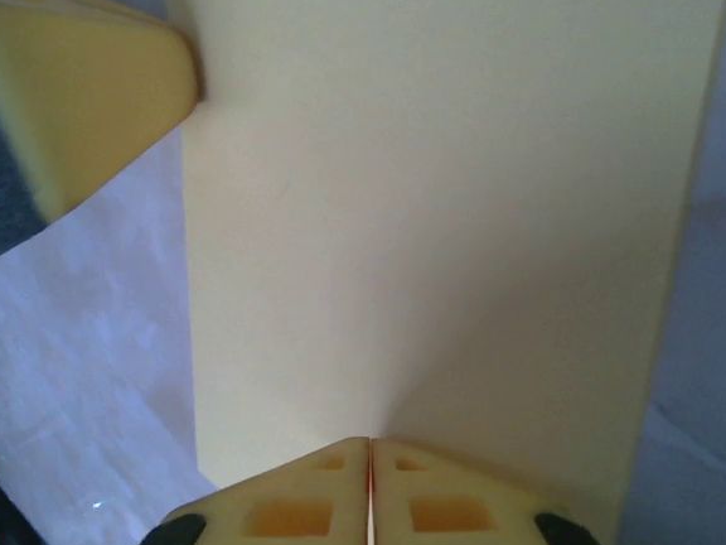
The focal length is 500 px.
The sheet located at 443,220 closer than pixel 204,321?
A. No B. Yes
B. Yes
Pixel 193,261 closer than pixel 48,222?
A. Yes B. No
B. No
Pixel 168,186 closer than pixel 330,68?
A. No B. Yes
A. No
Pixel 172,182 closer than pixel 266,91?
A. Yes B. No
B. No
